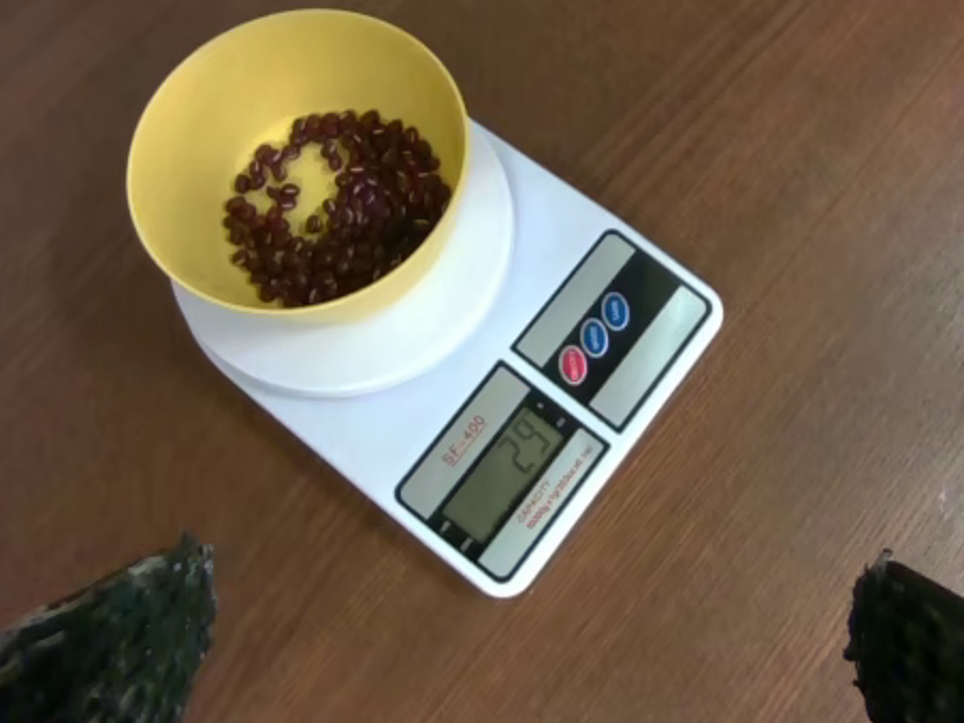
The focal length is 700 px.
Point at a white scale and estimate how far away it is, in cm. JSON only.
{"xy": [478, 399], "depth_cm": 27.5}
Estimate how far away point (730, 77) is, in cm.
34.0
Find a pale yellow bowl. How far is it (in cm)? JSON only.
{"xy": [316, 60], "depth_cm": 26.9}
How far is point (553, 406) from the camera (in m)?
0.277
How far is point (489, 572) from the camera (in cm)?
26.2
